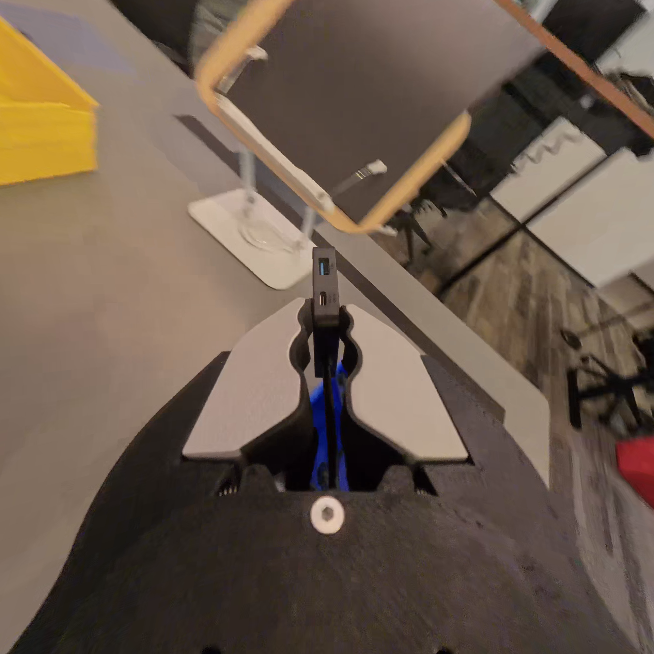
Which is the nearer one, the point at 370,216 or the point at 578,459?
the point at 370,216

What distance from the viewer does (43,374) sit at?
282 mm

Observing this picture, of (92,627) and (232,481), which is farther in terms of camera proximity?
(232,481)

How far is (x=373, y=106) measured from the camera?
0.368 metres

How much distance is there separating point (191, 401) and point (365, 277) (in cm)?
55.7

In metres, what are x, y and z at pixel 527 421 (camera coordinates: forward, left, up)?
(0.587, -0.428, -0.201)

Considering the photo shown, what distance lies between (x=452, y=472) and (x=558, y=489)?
2099 mm

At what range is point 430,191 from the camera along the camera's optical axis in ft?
5.225

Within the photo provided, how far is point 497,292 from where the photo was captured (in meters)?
2.482

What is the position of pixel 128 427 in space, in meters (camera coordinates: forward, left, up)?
(0.290, 0.209, -0.106)

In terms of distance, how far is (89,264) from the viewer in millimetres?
359

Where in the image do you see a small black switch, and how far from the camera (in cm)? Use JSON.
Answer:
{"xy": [325, 283], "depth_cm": 13.8}

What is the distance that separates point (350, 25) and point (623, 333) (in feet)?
16.056

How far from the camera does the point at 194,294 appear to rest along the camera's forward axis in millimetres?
402

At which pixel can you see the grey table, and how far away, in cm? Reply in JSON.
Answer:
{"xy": [106, 283], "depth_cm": 35.6}

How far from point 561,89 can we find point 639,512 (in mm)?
2437

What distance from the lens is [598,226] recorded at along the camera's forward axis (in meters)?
3.423

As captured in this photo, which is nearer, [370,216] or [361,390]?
[361,390]

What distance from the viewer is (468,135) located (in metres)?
1.750

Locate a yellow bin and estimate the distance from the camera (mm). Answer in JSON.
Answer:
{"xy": [39, 117], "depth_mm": 333}
